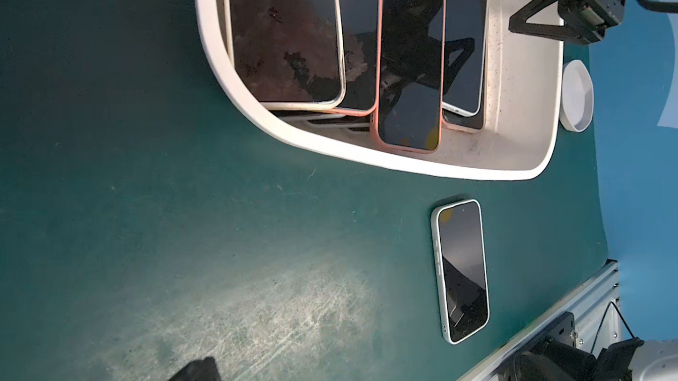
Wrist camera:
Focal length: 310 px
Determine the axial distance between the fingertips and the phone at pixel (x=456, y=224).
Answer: Looks like 24 centimetres.
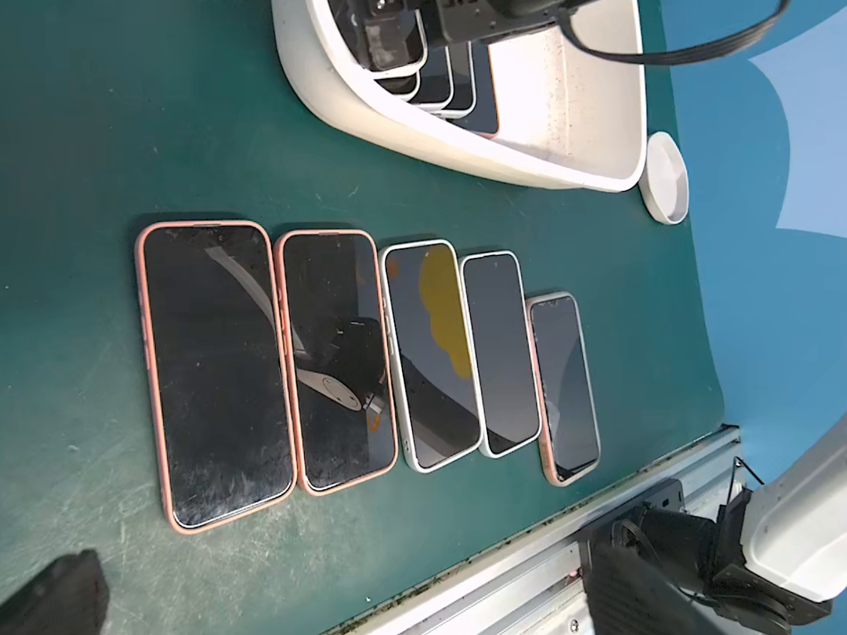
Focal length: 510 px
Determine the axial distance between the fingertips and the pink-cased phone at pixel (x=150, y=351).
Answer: Looks like 15 centimetres.
